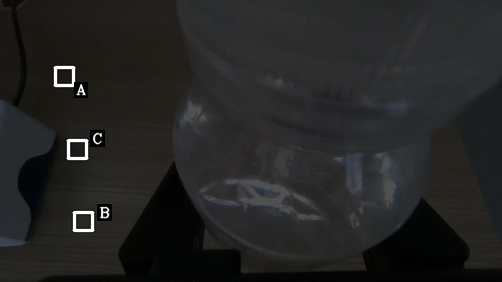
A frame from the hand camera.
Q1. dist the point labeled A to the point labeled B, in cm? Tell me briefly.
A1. About 18.2 cm.

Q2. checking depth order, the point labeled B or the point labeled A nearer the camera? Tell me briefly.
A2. It looks like the point labeled B is nearer.

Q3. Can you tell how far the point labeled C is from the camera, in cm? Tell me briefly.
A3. Depth: 26.5 cm.

